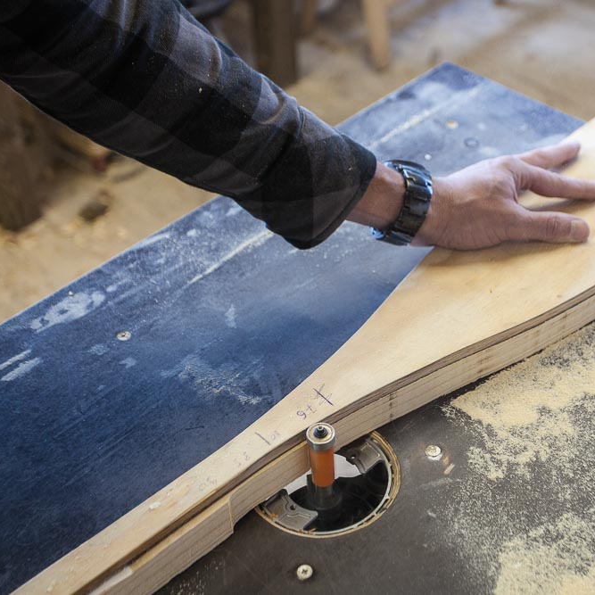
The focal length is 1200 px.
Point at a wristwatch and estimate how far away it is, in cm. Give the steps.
Location: (410, 203)
Edges: (398, 245), (418, 164)
Apparent span = √((418 − 398)² + (245 − 164)²) = 83 px
Actual span ≈ 7.5 cm
Distance from the camera = focal length × actual span / apparent span = 1200 × 7.5 / 83 = 108.4 cm
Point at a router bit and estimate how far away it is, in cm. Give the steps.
Location: (322, 465)
Edges: (320, 422), (323, 509)
Apparent span = √((323 − 320)² + (509 − 422)²) = 87 px
Actual span ≈ 6.9 cm
Distance from the camera = focal length × actual span / apparent span = 1200 × 6.9 / 87 = 95.2 cm
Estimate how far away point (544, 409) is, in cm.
101.9
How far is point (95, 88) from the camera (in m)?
0.91
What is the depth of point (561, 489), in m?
0.96
